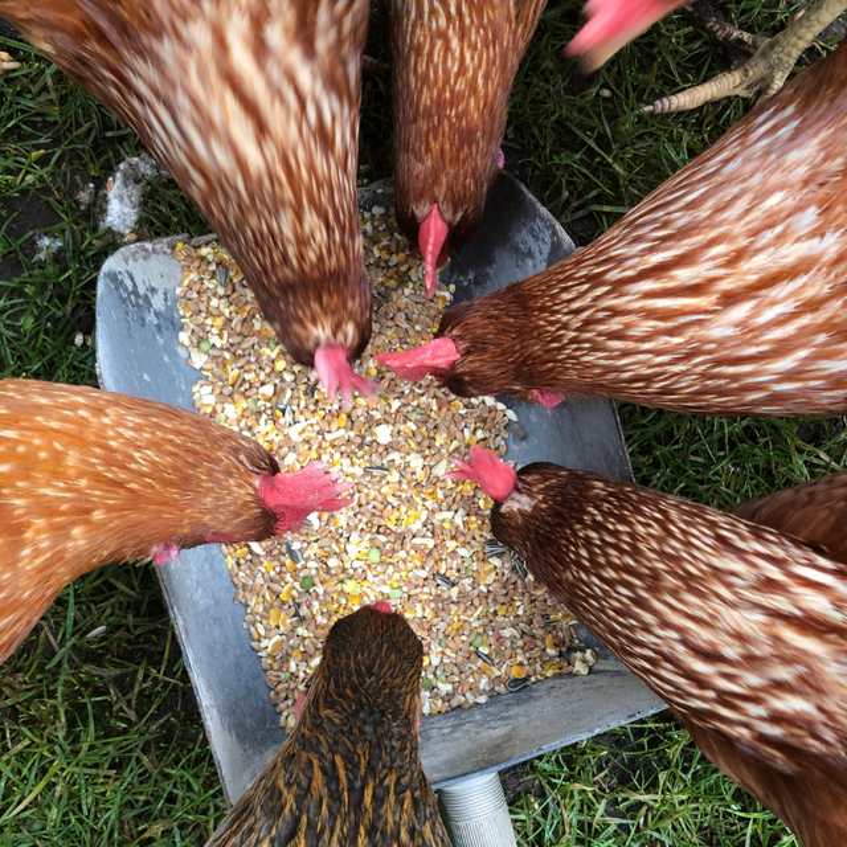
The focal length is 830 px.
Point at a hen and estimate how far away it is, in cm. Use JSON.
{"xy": [700, 625], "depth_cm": 35.6}
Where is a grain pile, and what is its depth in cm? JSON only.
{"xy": [391, 491], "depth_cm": 47.6}
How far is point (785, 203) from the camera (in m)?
0.343
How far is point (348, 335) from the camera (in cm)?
40.8
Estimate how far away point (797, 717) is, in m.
0.338
